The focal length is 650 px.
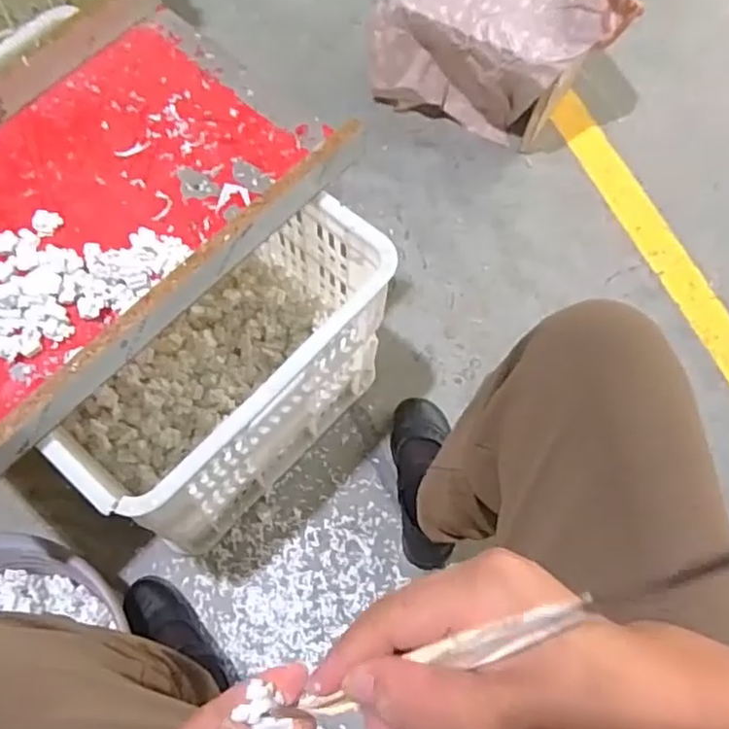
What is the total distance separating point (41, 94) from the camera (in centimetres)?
79.6

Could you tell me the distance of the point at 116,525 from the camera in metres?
0.90

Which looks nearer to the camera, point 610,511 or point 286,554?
point 610,511

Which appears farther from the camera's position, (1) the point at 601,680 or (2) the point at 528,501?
(2) the point at 528,501

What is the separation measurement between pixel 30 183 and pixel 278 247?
32.8 cm

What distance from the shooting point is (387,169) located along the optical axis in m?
1.18

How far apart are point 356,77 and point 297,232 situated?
1.701 feet

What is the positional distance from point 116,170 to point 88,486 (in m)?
0.38

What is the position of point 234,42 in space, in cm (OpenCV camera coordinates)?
(-24.0, -56.9, 120.8)

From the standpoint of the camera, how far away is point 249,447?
0.75 meters

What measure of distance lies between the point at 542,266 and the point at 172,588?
77.0 cm

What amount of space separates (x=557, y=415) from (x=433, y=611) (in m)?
0.29

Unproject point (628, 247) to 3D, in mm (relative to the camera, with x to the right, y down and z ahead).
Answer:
(425, -184, 1131)

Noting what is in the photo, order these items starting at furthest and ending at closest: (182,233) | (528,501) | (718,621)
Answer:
(182,233) > (528,501) > (718,621)

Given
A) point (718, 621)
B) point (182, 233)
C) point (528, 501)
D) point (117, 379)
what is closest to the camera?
point (718, 621)

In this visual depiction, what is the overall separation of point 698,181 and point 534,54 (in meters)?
0.38

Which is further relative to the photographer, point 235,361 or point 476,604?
point 235,361

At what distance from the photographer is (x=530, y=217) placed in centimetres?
116.1

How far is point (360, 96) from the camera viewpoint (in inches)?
48.68

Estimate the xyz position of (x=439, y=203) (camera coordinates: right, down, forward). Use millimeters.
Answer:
(123, -270, 1169)

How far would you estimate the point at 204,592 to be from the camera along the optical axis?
0.85 m

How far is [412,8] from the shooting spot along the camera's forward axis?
1092 mm

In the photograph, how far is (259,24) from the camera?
1.25 meters
